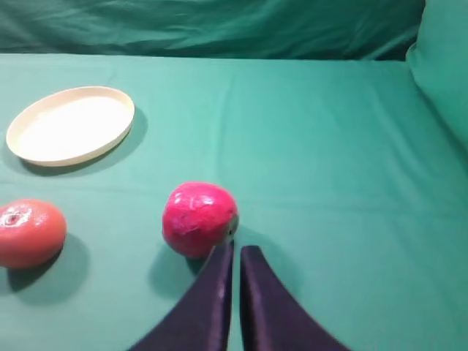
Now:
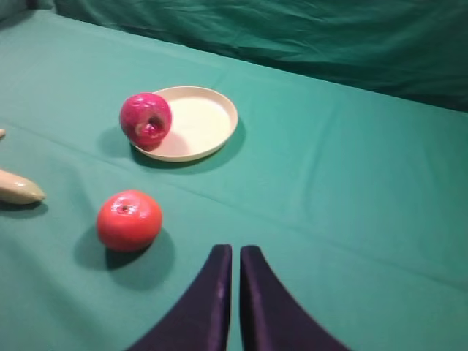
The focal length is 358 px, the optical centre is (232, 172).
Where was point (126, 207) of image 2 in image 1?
[14, 217]
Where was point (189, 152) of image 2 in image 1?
[87, 150]
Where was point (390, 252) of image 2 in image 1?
[308, 193]
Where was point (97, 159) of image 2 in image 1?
out of view
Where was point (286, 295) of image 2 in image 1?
on the gripper
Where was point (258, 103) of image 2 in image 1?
[155, 91]
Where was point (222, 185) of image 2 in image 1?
[131, 175]
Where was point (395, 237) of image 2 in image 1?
[309, 178]
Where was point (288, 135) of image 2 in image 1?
[191, 113]
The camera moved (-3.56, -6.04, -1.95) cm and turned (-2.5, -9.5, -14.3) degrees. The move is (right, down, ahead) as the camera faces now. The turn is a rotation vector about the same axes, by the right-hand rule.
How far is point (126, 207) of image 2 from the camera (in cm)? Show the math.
In image 1: (14, 217)
Lens distortion: small
With the camera's turn undone = (14, 217) rotated by (2.5, 9.5, 14.3) degrees = (86, 155)
Parallax in y = 155 − 207 = -52 px
Pixels from centre = 155 − 172 = -17 px
Depth = (focal length × move down − pixels from centre × move ahead) / parallax = (358 × (-6.04) − (-17) × (-1.95)) / (-52) = (-2162.32 − 33.15) / (-52) = -2195.47 / (-52) = 42.2 cm
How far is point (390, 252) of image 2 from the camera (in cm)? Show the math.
In image 1: (308, 193)
Lens distortion: small
With the camera's turn undone = (308, 193) rotated by (2.5, 9.5, 14.3) degrees = (366, 205)
Parallax in y = 205 − 252 = -47 px
Pixels from centre = 205 − 172 = 33 px
Depth = (focal length × move down − pixels from centre × move ahead) / parallax = (358 × (-6.04) − 33 × (-1.95)) / (-47) = (-2162.32 − (-64.35)) / (-47) = -2097.97 / (-47) = 44.6 cm
